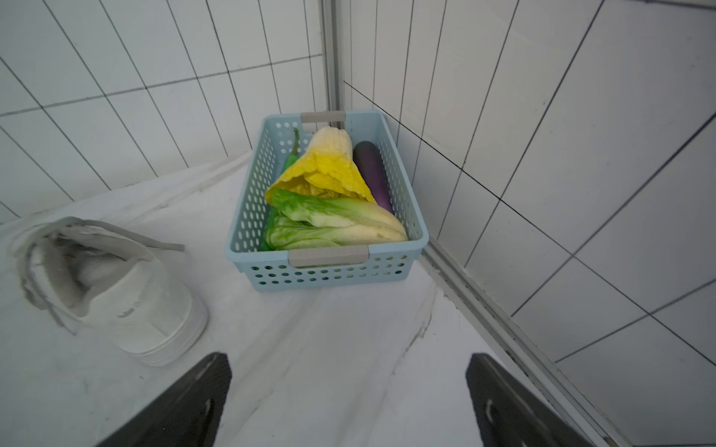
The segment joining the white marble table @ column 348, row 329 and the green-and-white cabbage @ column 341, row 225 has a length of 10.9cm.
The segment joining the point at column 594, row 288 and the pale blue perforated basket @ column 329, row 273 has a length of 25.2cm.
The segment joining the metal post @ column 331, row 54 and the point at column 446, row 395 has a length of 51.9cm.
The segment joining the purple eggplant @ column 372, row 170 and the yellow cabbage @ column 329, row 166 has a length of 10.2cm.
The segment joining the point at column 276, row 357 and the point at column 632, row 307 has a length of 32.2cm.
